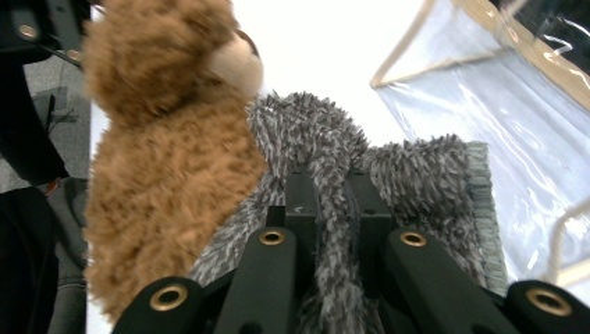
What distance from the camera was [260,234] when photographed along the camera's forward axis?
7.4 cm

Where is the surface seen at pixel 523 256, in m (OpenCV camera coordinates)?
(0.180, 0.070, 0.235)

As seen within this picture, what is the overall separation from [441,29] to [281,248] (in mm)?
443

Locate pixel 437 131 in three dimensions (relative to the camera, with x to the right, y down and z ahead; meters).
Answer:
(0.146, -0.037, 0.306)

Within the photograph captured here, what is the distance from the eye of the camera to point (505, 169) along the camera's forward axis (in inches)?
11.03

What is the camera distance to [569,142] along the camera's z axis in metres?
0.297

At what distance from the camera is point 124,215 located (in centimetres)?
14.8

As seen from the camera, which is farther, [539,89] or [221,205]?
[539,89]

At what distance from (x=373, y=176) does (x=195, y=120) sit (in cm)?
10.3

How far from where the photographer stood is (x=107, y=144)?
0.552 feet

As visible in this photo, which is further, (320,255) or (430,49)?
(430,49)

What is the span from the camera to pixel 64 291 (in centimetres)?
30.1

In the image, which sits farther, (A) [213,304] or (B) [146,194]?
(B) [146,194]

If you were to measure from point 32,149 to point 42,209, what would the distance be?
151 millimetres

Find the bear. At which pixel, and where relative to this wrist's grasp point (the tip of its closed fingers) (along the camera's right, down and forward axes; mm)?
(167, 160), offset (-72, -12, 39)

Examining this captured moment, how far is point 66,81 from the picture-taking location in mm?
1371

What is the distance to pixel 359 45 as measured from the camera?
387mm

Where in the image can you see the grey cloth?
(418, 181)

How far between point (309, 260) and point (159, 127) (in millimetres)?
123
